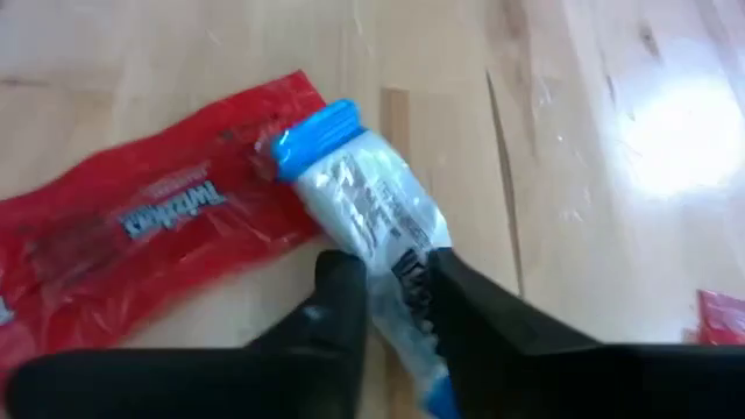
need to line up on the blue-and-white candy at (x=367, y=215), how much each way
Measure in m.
left: 0.012 meters / up: 0.020 meters
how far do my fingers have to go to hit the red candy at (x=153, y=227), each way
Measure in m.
left: 0.064 meters / up: 0.018 meters / back: 0.010 meters
